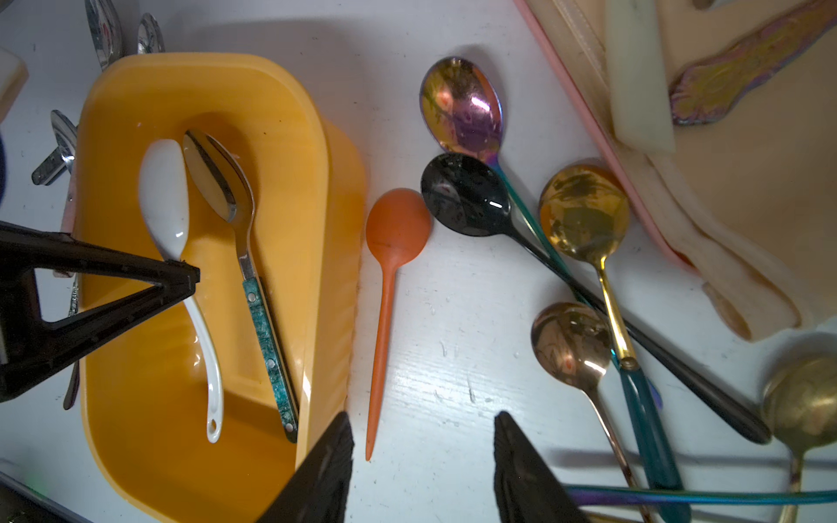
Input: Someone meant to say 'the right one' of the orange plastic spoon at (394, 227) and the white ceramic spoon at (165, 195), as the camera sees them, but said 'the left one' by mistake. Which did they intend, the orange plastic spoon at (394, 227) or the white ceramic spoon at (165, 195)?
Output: the orange plastic spoon
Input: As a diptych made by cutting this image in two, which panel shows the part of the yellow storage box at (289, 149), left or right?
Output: left
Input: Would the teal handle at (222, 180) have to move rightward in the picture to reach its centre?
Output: yes
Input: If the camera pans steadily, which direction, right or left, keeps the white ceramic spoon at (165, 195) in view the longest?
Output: left
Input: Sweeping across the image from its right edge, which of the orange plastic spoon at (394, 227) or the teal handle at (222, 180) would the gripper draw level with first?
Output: the orange plastic spoon
